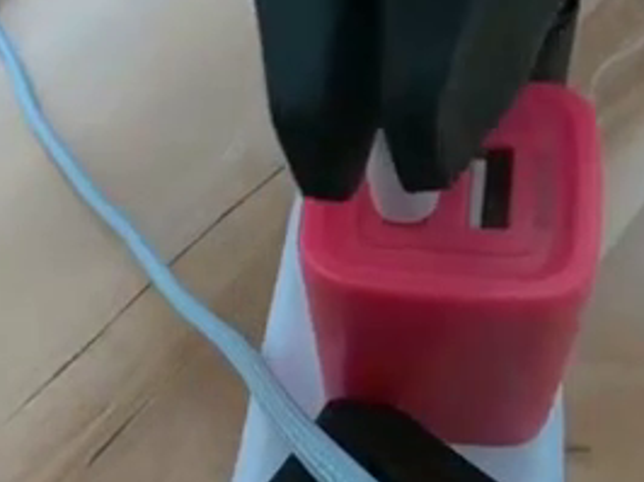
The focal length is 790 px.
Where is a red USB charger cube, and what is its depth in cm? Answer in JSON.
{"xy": [453, 306], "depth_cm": 9.2}
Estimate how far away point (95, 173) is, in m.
0.205
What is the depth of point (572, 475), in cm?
14.6
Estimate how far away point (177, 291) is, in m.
0.181
